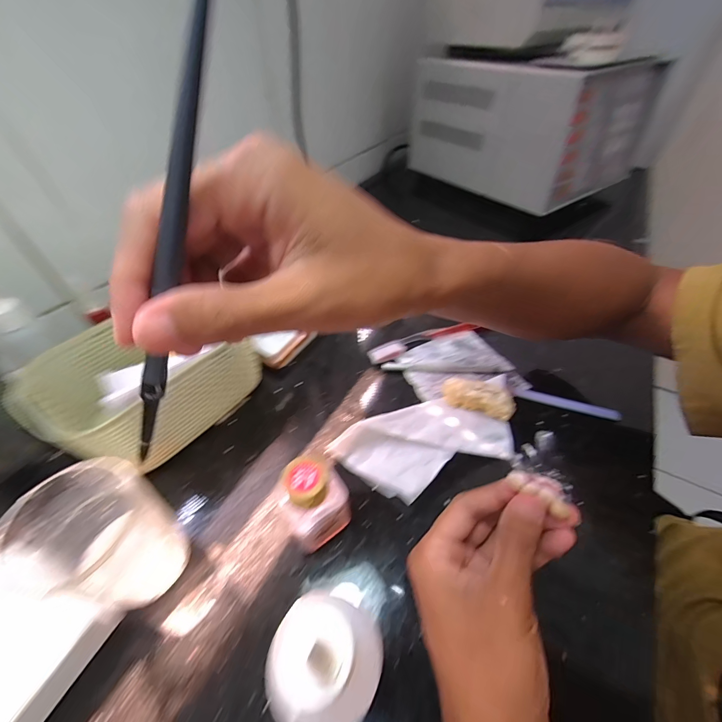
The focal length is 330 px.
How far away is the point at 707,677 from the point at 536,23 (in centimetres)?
86.0

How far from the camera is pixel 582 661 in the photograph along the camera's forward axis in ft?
1.282

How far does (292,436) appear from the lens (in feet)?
1.014

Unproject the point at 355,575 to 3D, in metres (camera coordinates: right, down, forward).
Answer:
(-0.004, 0.151, 0.229)

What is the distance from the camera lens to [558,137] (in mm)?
528

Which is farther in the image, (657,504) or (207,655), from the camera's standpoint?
(657,504)

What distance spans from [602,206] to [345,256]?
0.885m

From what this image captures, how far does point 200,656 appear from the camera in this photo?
202 millimetres

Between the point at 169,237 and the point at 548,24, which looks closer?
the point at 169,237

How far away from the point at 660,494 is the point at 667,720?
0.976ft

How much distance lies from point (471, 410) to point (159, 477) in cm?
28.1

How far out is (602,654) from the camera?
1.287 ft

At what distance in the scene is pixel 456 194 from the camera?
0.704m

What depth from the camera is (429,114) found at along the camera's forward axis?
699mm

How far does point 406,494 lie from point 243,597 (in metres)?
0.133

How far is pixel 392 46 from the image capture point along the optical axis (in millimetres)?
847

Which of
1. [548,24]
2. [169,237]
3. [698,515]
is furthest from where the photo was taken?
[548,24]

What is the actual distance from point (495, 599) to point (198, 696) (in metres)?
0.180

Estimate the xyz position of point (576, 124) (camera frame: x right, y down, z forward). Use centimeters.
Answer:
(35.0, -38.5, 53.1)

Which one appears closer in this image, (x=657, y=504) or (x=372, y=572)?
(x=372, y=572)

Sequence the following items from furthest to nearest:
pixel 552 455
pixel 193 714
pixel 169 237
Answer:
pixel 552 455, pixel 193 714, pixel 169 237

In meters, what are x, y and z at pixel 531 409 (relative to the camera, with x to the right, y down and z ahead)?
(0.167, 0.048, 0.320)

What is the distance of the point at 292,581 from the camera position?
230mm
